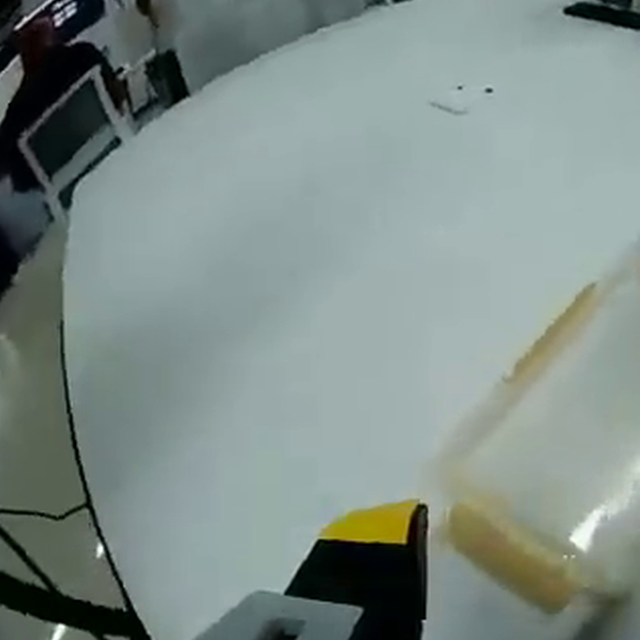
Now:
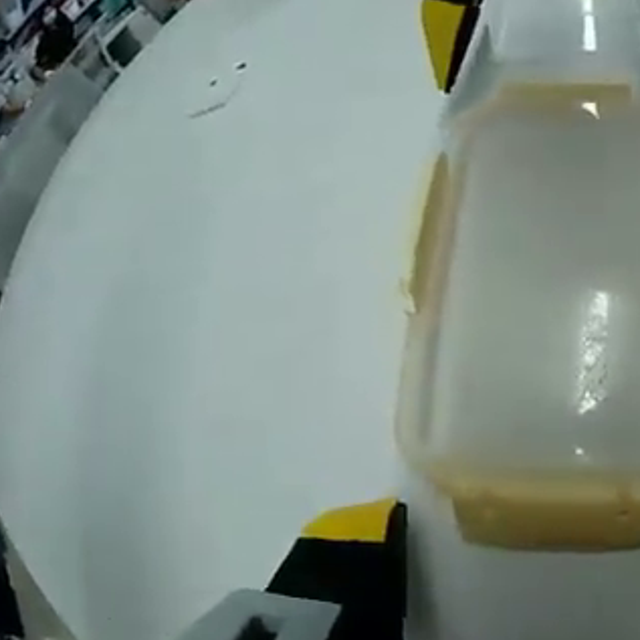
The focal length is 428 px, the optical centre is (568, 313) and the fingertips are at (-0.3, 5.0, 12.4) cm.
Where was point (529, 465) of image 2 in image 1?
[519, 517]
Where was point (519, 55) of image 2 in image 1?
out of view
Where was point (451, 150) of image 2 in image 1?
[601, 283]
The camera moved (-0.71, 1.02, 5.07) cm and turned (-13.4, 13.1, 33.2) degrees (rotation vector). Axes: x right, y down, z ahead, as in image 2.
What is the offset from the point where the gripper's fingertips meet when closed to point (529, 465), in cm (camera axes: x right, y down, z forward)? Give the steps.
Same point in image 1: (519, 517)
Lens distortion: too large to triangulate
Estimated depth ≈ 13.8 cm
Right of the camera ≈ -1.3 cm
Down from the camera ≈ 5.1 cm
From the fingertips = (right, down, depth) - fingertips = (-1.3, 5.1, 13.8) - (-0.3, 5.0, 12.4) = (-1.0, 0.1, 1.4) cm
Between the fingers? maybe
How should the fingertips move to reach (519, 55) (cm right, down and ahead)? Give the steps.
Same point in image 1: out of view, so can't triangulate
Estimated depth ≈ 22.3 cm
Right of the camera ≈ -2.9 cm
Down from the camera ≈ -15.6 cm
From the fingertips = (right, down, depth) - fingertips = (-2.9, -15.6, 22.3) - (-0.3, 5.0, 12.4) = (-2.6, -20.6, 9.9) cm
Between the fingers? no
